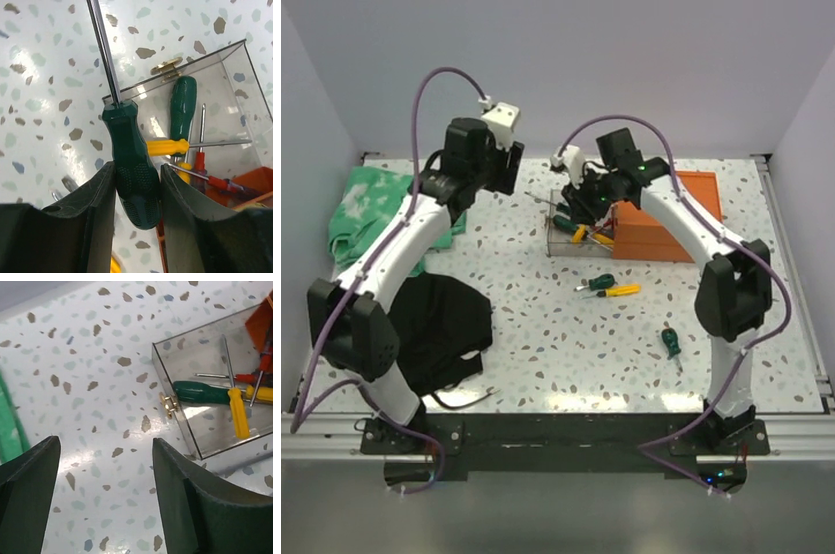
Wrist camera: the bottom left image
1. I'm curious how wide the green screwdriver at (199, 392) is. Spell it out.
Three centimetres.
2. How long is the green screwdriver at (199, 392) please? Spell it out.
Seven centimetres.
